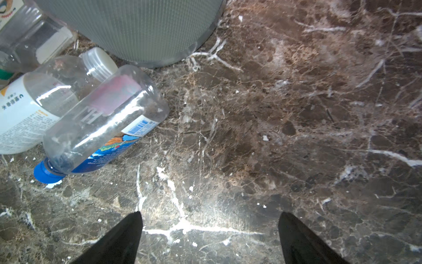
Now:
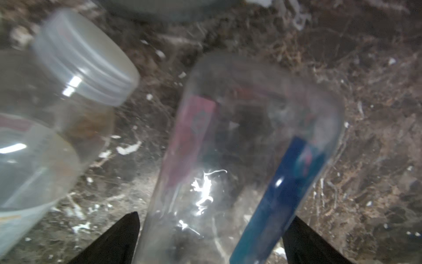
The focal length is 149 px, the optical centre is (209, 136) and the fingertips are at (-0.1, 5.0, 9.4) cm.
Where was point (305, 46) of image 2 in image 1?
[197, 78]
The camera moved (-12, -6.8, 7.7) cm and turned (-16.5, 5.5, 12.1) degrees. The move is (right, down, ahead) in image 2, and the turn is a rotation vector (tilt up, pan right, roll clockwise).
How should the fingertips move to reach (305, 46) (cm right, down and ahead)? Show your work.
Match in image 1: (197, 78)
Lens distortion: small
Corrected for the turn = (197, 78) rotated by (16.5, -5.5, -12.1) degrees = (160, 26)
Shift in x = 160 − 305 = -145 px
Pixels from centre = 160 − 209 = -49 px
Depth = (focal length × move right − pixels from centre × move ahead) / shift = (149 × (-12) − (-49) × 7.7) / (-145) = (-1788 − (-377.3)) / (-145) = -1410.7 / (-145) = 9.7 cm
Right of the camera ≈ 6.3 cm
Down from the camera ≈ -5.5 cm
Offset = (right, down, depth) − fingertips = (6.3, -5.5, 9.7) − (-0.1, 5.0, 9.4) = (6.4, -10.5, 0.3) cm
Between the fingers? no
